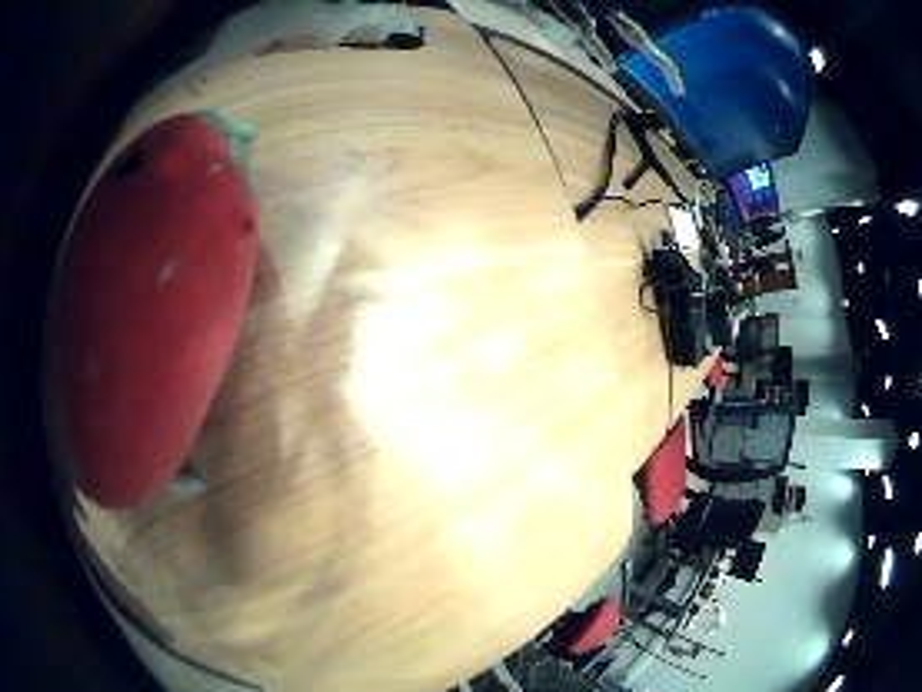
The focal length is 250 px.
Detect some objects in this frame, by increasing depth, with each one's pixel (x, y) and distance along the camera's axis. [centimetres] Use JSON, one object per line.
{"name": "red chair", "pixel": [660, 477], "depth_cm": 83.2}
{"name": "red chair", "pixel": [717, 377], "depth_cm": 140.8}

